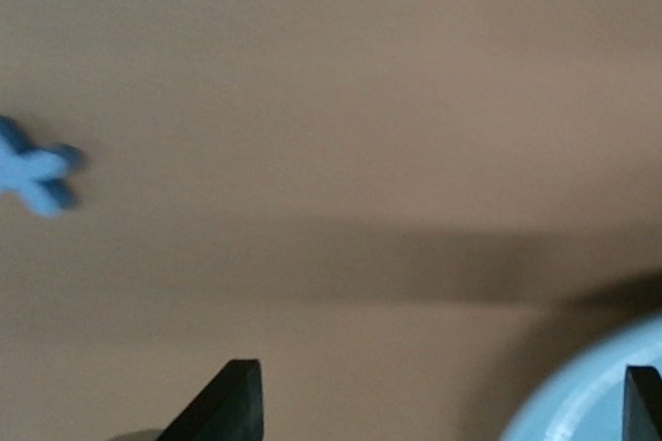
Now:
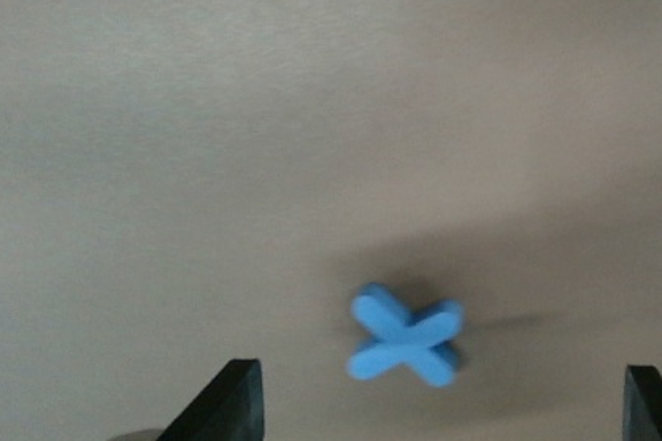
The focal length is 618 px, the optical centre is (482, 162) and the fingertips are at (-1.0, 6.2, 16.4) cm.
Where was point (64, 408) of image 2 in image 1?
out of view
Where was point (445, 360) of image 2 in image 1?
[53, 196]
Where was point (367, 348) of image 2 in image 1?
out of view
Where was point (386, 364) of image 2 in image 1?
out of view
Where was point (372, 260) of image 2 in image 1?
[2, 96]
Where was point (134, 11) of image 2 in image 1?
out of view
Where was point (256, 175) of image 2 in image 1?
out of view
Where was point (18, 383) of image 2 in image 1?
out of view
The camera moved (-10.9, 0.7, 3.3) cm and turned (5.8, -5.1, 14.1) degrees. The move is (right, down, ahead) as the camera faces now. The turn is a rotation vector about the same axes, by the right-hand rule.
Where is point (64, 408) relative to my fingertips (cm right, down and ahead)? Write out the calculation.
Same point in image 1: out of view, so can't triangulate
Estimated depth: about 21.1 cm
Right of the camera: about -14.5 cm
Down from the camera: about 8.5 cm
Offset = (right, down, depth) - fingertips = (-14.5, 8.5, 21.1) - (-1.0, 6.2, 16.4) = (-13.5, 2.3, 4.7) cm
If I closed now, would that point be between the fingertips? no
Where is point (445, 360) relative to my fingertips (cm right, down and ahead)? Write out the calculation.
Same point in image 1: (53, 196)
Lens distortion: small
With the camera's turn undone = (53, 196) rotated by (-5.8, 5.1, -14.1) degrees = (150, 349)
Parallax in x = 150 - 445 = -295 px
Pixels from centre = 150 - 482 = -332 px
Depth = (focal length * move right - pixels from centre * move ahead) / parallax = (618 * (-10.9) - (-332) * 3.3) / (-295) = (-6736.2 - (-1095.6)) / (-295) = -5640.6 / (-295) = 19.1 cm
Right of the camera = (x - centre x) * depth / focal length = (445 - 482) * 19.1 / 618 = -1.1 cm
Down from the camera = (y - centre y) * depth / focal length = (360 - 162) * 19.1 / 618 = 6.1 cm
Offset = (right, down, depth) - fingertips = (-1.1, 6.1, 19.1) - (-1.0, 6.2, 16.4) = (-0.1, -0.1, 2.7) cm
If I closed now, would that point be between the fingertips? no
